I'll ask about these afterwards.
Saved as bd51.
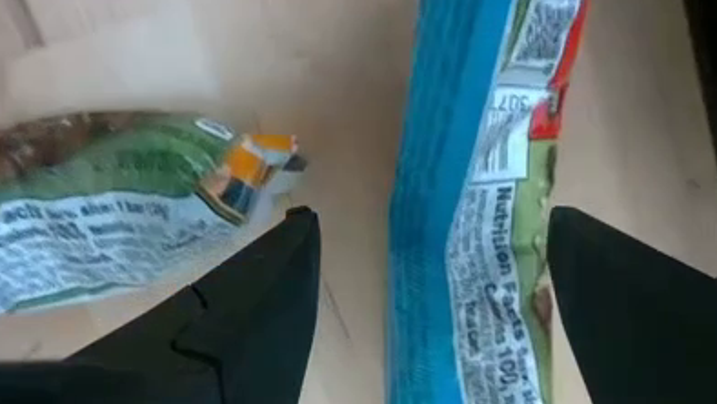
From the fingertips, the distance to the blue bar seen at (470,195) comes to 1.1 centimeters.
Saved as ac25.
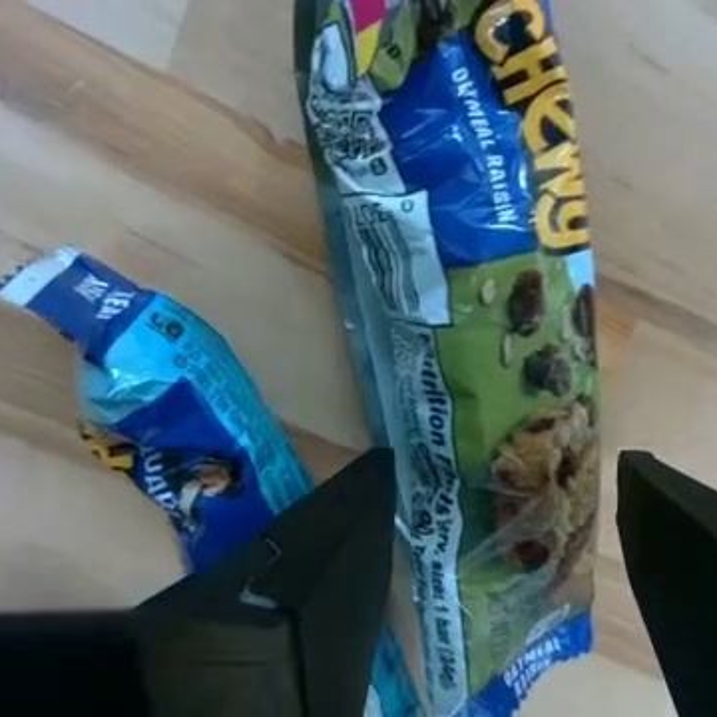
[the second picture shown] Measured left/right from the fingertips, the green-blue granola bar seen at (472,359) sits 0.7 centimeters to the left.
